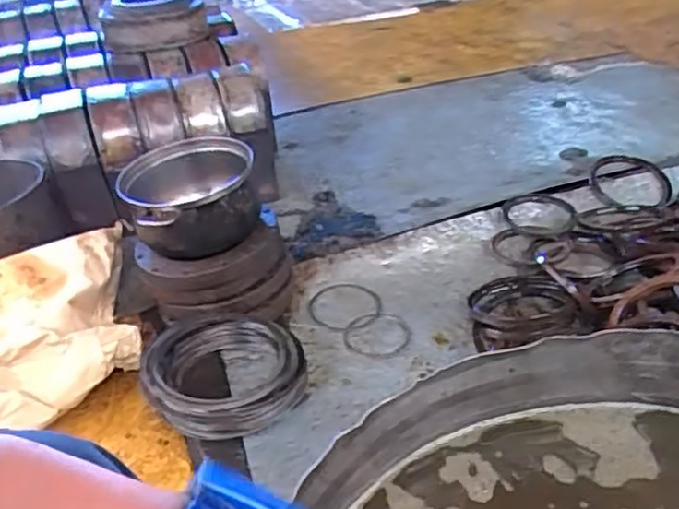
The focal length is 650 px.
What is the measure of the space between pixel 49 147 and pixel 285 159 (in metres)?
0.60

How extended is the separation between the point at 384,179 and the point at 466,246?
407 mm

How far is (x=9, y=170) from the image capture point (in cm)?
126.5

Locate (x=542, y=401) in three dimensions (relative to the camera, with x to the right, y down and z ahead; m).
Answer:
(0.183, 0.133, 0.578)

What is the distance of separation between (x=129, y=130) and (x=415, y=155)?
2.349 ft

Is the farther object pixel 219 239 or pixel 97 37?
pixel 97 37

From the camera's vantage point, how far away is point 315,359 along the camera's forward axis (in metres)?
1.05

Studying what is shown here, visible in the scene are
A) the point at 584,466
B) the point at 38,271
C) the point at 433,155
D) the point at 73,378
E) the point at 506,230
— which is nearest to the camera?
the point at 584,466

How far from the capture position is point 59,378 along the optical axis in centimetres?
95.4

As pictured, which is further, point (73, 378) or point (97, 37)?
point (97, 37)

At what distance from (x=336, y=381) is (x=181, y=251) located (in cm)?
31.7

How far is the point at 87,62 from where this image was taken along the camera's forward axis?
173.1 centimetres

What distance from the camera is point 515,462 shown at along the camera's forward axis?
54.3cm

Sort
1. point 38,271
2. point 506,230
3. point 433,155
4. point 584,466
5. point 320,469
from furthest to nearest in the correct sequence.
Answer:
point 433,155, point 506,230, point 38,271, point 584,466, point 320,469

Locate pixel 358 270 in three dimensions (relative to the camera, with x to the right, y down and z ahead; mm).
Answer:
(36, 30, 1224)

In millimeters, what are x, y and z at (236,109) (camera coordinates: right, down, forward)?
(-223, -316, 1431)

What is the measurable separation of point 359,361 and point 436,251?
325 mm

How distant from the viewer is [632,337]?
0.54 meters

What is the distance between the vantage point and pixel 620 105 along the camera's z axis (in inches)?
80.54

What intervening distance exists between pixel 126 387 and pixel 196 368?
0.12 metres

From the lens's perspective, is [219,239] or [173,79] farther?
[173,79]

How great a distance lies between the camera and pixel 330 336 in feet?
3.60

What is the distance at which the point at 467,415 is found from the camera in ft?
1.86
